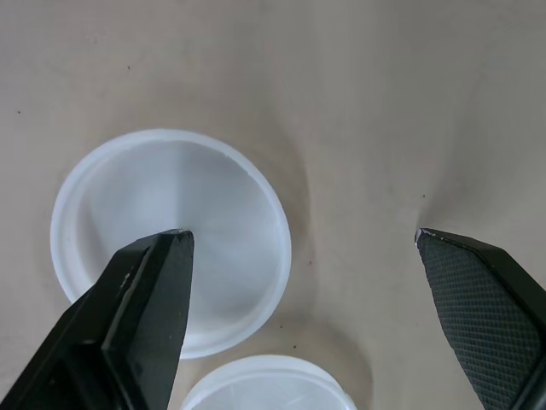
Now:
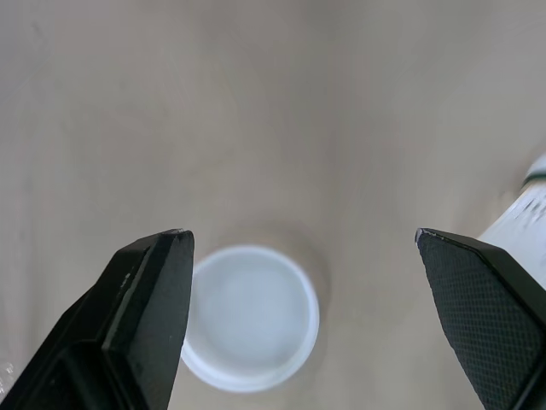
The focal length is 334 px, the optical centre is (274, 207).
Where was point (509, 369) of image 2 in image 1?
on the gripper
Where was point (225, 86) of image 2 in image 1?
out of view
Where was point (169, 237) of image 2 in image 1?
on the gripper
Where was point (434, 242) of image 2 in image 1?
on the gripper
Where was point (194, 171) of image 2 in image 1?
out of view
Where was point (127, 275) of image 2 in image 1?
on the gripper
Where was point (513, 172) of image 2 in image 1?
out of view
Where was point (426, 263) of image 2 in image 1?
on the gripper
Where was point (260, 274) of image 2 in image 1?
out of view
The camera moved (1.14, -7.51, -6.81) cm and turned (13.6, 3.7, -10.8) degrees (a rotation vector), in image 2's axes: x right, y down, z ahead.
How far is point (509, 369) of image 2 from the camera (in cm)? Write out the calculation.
In image 1: it moves with the camera, so can't triangulate
Estimated depth: about 6.3 cm
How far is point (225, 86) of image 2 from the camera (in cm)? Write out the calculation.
In image 1: out of view, so can't triangulate
Estimated depth: about 15.0 cm
